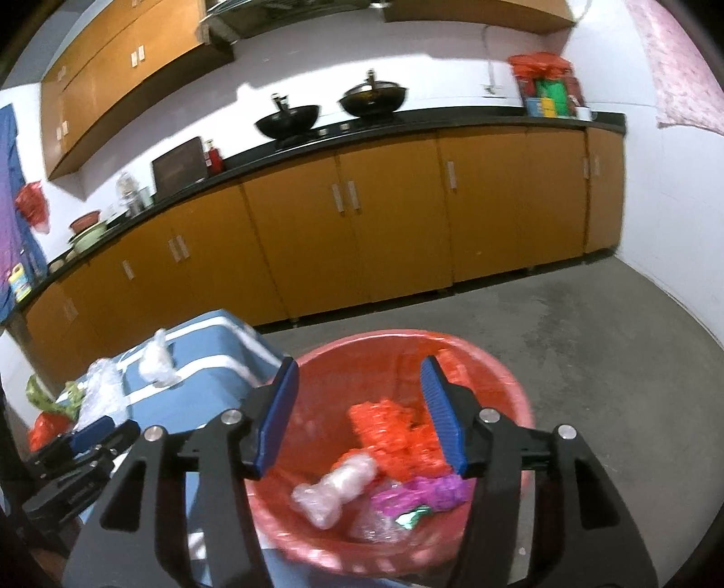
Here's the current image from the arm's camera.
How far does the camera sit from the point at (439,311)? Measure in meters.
1.165m
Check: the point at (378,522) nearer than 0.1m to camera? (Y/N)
N
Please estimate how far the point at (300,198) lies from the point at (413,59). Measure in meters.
1.091m
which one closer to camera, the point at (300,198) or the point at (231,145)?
the point at (300,198)
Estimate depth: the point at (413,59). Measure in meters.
1.111m
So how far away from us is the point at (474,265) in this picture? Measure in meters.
1.148m
